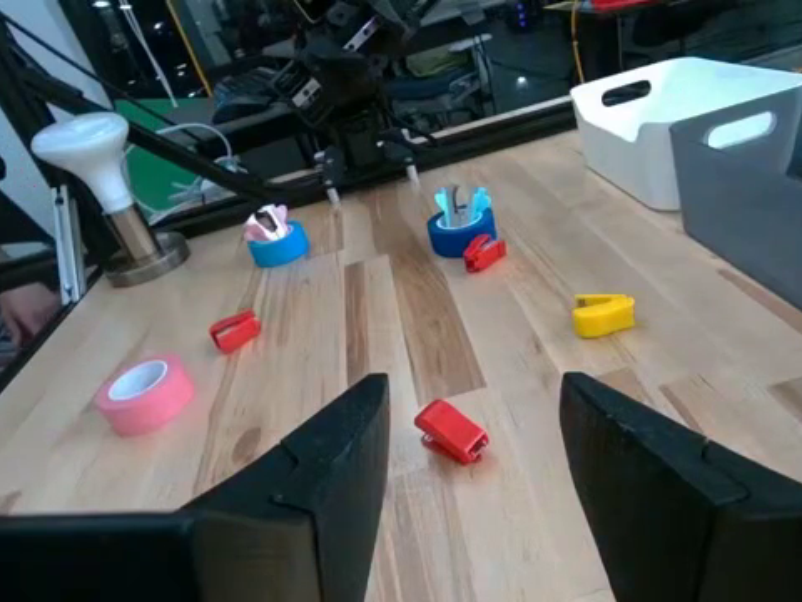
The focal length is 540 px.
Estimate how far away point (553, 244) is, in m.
0.46
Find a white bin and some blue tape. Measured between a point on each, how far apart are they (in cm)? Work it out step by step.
White bin: at (700, 86), depth ≈ 55.5 cm
Blue tape: at (274, 253), depth ≈ 55.4 cm
Difference in the image plane ≈ 47.2 cm
Depth difference = 55.5 − 55.4 = 0.1 cm
Total distance = √(difference in the image plane² + depth difference²) = √(47.2² + 0.1²) = 47.2 cm
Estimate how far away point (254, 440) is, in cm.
33.5
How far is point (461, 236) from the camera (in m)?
0.47
